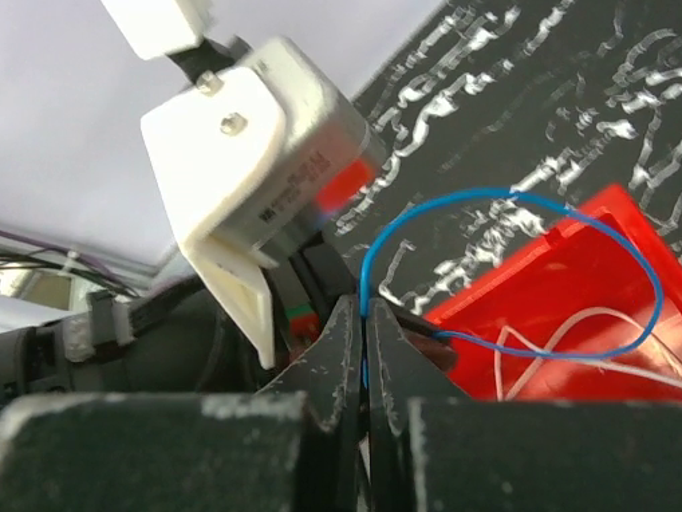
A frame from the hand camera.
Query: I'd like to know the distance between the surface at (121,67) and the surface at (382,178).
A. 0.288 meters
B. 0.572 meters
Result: A. 0.288 meters
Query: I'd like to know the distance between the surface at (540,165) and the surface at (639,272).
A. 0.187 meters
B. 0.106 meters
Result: B. 0.106 meters
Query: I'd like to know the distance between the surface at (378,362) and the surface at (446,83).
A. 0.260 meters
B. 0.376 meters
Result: B. 0.376 meters
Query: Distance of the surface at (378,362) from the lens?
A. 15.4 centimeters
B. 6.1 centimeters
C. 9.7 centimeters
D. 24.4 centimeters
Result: C. 9.7 centimeters
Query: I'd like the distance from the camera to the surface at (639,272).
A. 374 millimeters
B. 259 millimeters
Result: B. 259 millimeters
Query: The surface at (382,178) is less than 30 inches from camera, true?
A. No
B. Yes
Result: B. Yes
